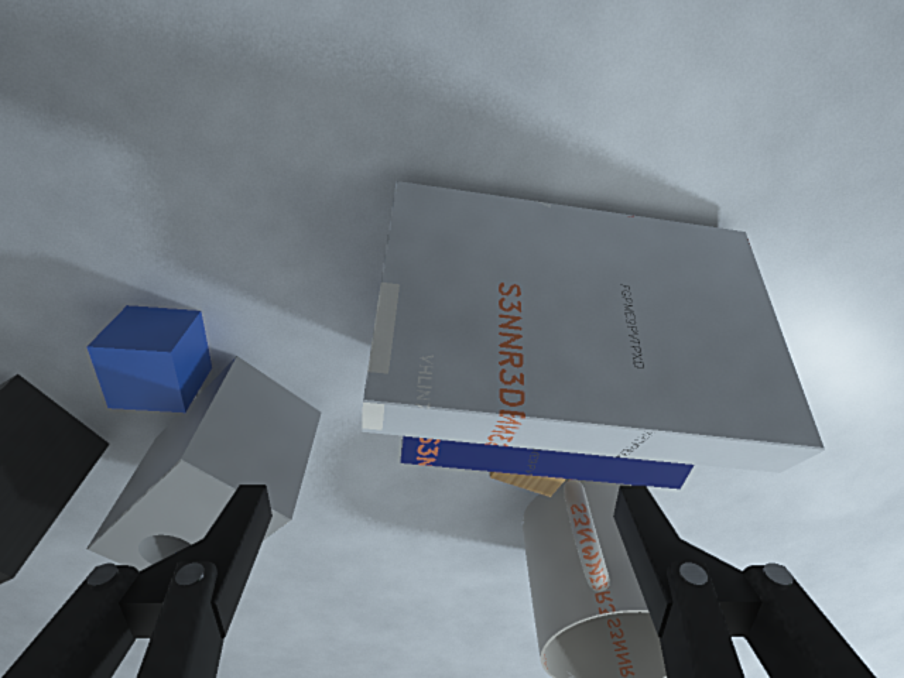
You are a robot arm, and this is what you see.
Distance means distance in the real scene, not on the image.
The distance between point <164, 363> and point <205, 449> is 0.037 metres.
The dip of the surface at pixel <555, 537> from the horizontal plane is 89°.
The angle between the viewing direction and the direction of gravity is 34°.
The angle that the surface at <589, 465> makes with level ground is 0°.
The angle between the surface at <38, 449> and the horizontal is 90°.
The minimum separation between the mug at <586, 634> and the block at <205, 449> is 0.118 metres.
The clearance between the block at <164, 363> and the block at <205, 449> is 0.004 metres.
